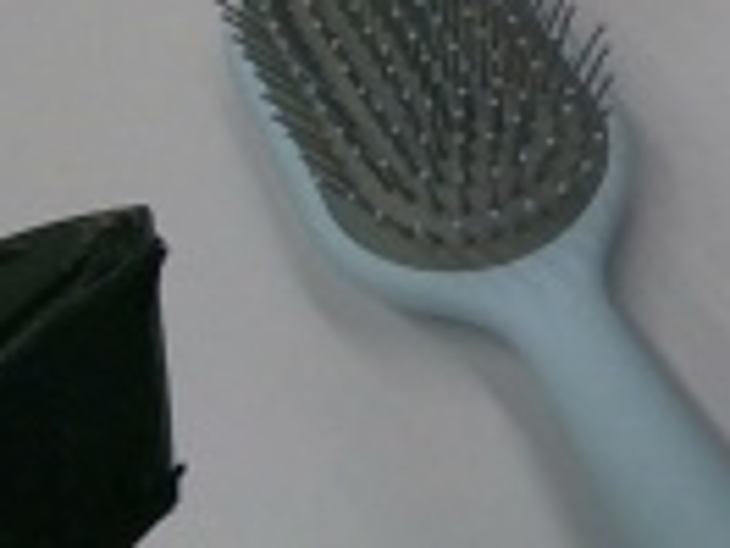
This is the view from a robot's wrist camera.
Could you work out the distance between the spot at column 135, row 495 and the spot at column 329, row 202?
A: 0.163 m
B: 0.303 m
A
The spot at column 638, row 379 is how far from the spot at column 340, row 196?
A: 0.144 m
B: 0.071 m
B
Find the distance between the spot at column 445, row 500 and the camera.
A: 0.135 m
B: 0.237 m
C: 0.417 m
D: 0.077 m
B
